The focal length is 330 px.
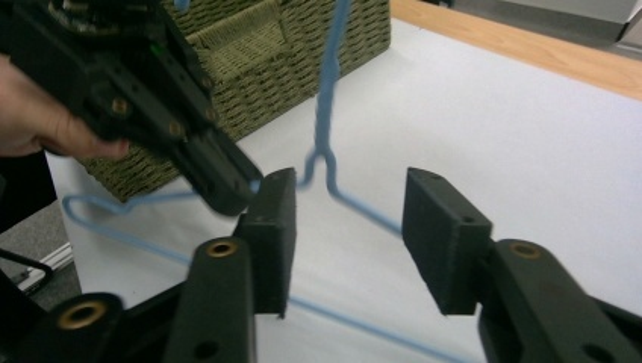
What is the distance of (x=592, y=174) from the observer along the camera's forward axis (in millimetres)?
270

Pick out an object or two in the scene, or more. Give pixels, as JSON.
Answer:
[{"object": "hanger", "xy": [323, 123]}]

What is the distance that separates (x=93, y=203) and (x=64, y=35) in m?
0.260

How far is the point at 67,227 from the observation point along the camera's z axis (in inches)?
13.07

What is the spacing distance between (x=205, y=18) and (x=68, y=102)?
457 millimetres

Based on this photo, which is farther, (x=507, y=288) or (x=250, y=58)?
(x=250, y=58)

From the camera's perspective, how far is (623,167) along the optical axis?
27.0 centimetres

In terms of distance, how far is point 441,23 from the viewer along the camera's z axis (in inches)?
18.99

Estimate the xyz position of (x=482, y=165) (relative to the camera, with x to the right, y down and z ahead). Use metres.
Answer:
(0.146, -0.014, 0.295)

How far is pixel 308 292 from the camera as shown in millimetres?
250

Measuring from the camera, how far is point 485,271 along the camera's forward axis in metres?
0.071

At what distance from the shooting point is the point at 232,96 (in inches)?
13.40

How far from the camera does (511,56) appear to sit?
0.415m

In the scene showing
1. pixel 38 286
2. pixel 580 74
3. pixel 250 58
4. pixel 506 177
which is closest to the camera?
pixel 506 177

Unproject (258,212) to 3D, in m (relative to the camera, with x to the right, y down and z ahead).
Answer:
(-0.015, 0.007, 0.077)

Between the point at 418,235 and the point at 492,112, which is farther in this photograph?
the point at 492,112

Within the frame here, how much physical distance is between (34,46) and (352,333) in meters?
0.233

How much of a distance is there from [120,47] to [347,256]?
202 millimetres
